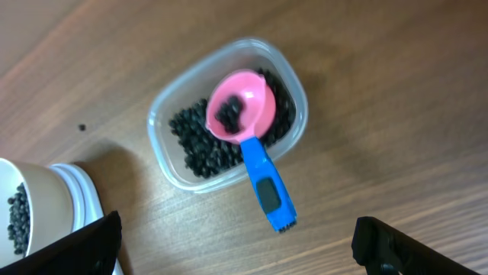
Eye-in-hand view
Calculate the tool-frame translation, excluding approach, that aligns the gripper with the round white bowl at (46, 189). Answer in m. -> Go 0.247 m to the left and 0.118 m down.
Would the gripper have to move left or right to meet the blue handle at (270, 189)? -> Easy: right.
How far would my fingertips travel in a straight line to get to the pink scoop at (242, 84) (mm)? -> approx 195 mm
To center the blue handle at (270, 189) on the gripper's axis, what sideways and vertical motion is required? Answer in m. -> In the gripper frame, pointing the fingers straight at the blue handle at (270, 189) calls for a shift of 0.022 m to the right and 0.047 m down.
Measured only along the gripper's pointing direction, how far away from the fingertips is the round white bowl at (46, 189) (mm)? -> 180 mm forward.
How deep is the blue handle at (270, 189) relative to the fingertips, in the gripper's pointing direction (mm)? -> The blue handle at (270, 189): 88 mm.
